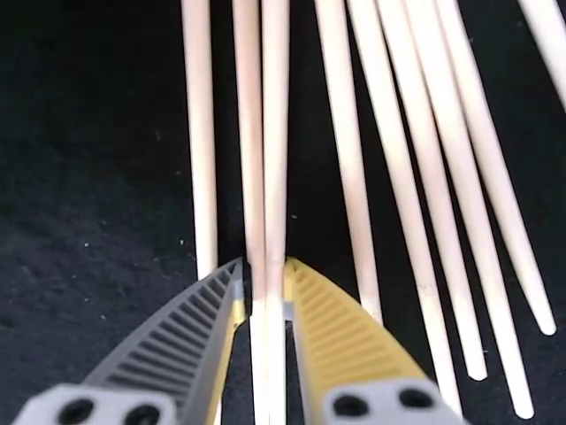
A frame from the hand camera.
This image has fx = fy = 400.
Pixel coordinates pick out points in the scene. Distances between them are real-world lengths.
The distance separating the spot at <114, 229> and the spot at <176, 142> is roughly 3.2 cm.
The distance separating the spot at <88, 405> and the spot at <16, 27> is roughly 8.4 cm.
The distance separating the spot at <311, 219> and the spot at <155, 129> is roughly 4.8 cm.
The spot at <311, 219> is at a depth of 11.2 cm.
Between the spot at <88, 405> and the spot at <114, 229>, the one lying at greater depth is the spot at <114, 229>.
